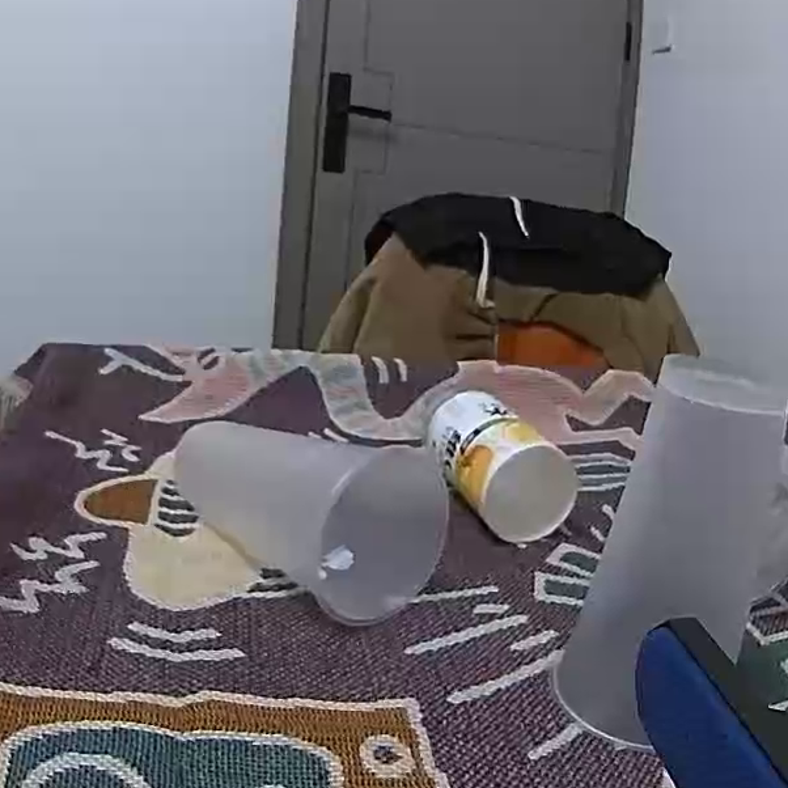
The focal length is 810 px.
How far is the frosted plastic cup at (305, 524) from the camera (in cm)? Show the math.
True size ≈ 7.0 cm
Edge pixels: (298, 583), (317, 437)
Size in the image = √((317 - 298)² + (583 - 437)²) = 147 px
Distance = focal length × true size / size in the image = 810 × 7.0 / 147 = 38.6 cm
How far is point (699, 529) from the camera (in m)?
0.27
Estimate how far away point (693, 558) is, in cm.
27.3
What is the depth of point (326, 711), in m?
0.31
